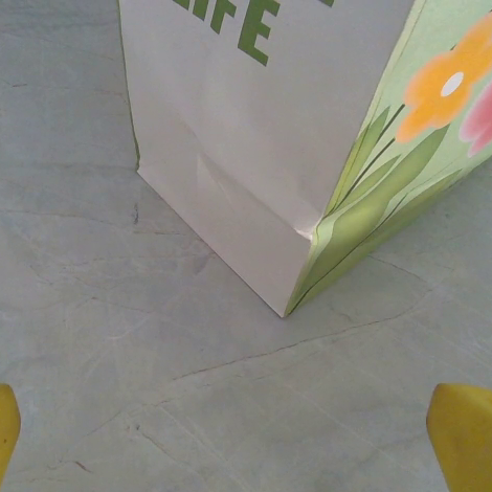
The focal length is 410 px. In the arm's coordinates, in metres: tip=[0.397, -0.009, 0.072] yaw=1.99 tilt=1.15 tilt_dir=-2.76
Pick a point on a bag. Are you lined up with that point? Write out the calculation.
Bag: pixel (303, 125)
Going straight down, the gripper lands at: (210, 464)
Offset right in the picture ≈ 0.018 m
Offset up in the picture ≈ 0.060 m
Picture right, in the arm's axes = (cos(yaw), sin(yaw)) = (cos(1.99), sin(1.99)) = (-0.407, 0.913)
Picture up, in the arm's axes = (-sin(yaw), cos(yaw)) = (-0.913, -0.407)
Move = offset right × picture right + offset up × picture up = 0.018 × (-0.407, 0.913) + 0.060 × (-0.913, -0.407) = (-0.062, -0.008) m
Target = tip + move = (0.397, -0.009) + (-0.062, -0.008) = (0.335, -0.017) m
Distance to move = √((-0.062)² + (-0.008)²) = 0.063 m
Lined up (within 0.02 m)? 0.063 ≥ 0.02, so no
